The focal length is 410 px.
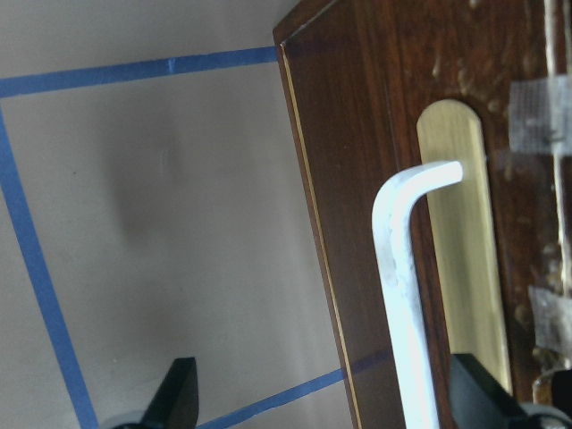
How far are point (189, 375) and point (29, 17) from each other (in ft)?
0.704

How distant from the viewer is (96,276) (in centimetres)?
25.2

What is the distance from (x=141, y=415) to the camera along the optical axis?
0.270 meters

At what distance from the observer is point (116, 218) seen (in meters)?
0.252

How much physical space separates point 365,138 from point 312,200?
8.9 centimetres

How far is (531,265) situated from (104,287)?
0.747ft

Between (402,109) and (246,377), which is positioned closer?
(402,109)

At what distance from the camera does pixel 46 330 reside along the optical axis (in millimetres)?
245

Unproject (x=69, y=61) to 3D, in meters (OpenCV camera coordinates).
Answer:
(-0.124, -0.088, 0.234)

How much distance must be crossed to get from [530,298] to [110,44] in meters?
0.246

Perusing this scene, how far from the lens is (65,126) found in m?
0.237

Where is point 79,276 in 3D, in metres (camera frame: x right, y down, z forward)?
(-0.125, 0.036, 0.248)

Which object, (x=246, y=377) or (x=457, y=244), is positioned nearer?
(x=457, y=244)

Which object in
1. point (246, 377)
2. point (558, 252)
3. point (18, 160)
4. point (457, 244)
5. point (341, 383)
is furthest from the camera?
point (341, 383)

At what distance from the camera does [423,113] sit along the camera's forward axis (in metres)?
0.154

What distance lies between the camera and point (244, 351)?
0.290m

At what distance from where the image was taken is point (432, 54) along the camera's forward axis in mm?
145

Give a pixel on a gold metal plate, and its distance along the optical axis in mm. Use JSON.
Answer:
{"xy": [460, 268], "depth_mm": 155}
